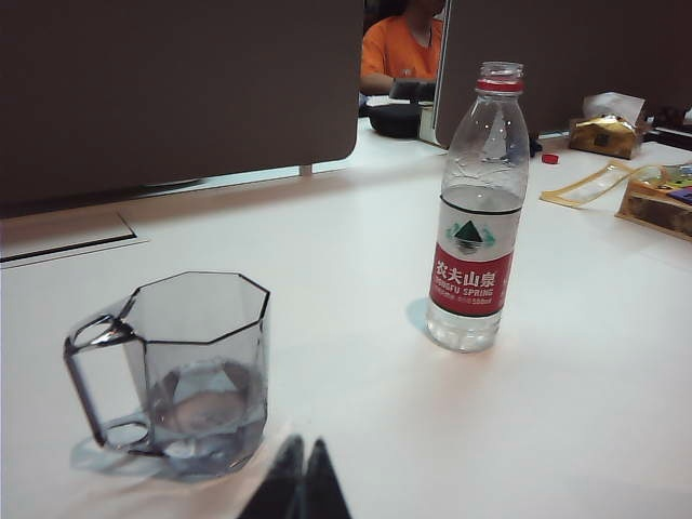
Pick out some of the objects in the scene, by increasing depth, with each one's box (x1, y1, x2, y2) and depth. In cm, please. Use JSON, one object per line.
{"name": "clear glass mug", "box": [64, 271, 269, 475], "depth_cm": 24.0}
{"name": "plastic water bottle", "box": [427, 62, 529, 351], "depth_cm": 35.8}
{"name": "black computer monitor", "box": [0, 0, 362, 208], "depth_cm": 60.6}
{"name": "yellow plastic wrapper", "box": [540, 160, 636, 207], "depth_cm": 86.6}
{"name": "gold tissue pack", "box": [569, 115, 640, 159], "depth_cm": 109.8}
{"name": "black computer monitor", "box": [434, 0, 692, 146], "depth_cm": 110.7}

